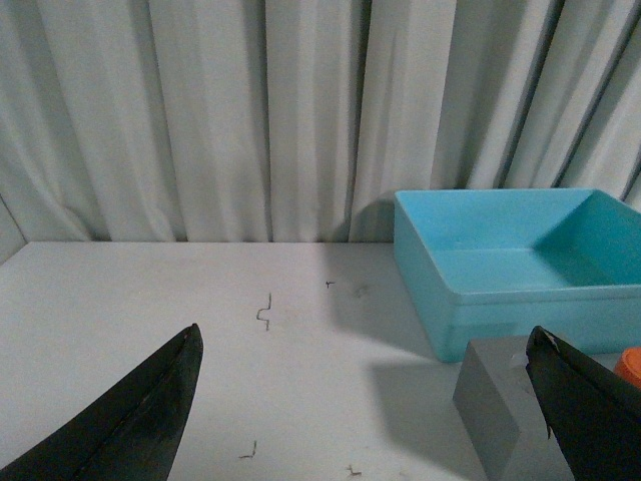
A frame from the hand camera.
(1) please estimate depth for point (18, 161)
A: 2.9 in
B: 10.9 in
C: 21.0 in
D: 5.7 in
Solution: C
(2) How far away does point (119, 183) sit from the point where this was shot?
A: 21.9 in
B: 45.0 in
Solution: A
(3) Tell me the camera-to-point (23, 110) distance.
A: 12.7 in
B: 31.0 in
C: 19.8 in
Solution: C
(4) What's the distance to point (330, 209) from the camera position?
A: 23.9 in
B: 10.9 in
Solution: A
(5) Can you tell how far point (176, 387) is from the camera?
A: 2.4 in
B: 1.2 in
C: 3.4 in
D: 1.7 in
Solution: C
